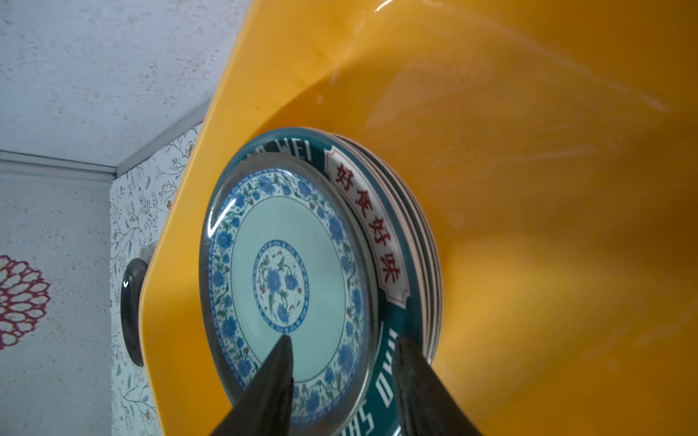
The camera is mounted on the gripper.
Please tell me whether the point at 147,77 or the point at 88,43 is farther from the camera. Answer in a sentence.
When the point at 147,77 and the point at 88,43 are compared by camera distance, the farther is the point at 147,77.
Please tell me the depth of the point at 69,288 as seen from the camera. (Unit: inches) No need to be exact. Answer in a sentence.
Looking through the camera, the point at 69,288 is about 20 inches away.
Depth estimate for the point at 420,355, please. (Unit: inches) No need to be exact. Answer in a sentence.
The estimated depth of the point at 420,355 from the camera is 3 inches.
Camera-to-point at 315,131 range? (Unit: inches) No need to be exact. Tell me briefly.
The point at 315,131 is at a depth of 5 inches.
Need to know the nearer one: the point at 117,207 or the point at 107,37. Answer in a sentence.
Out of the point at 117,207 and the point at 107,37, closest to the camera is the point at 107,37.
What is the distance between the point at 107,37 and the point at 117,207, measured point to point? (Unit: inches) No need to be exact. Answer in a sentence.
In the real scene, the point at 107,37 and the point at 117,207 are separated by 15 inches, point to point.
